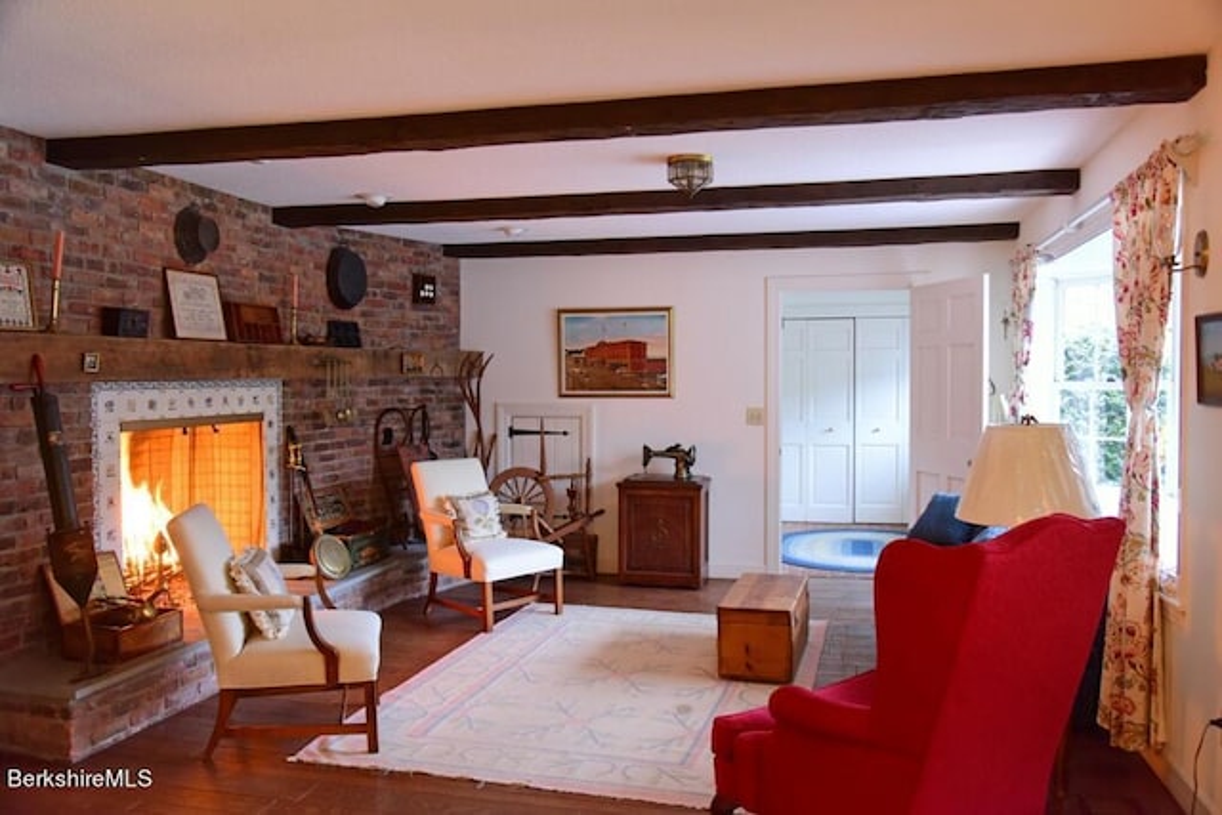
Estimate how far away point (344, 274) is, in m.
6.074
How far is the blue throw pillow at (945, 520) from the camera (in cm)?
476.6
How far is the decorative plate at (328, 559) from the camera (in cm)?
552.0
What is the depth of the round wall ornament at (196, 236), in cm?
484.8
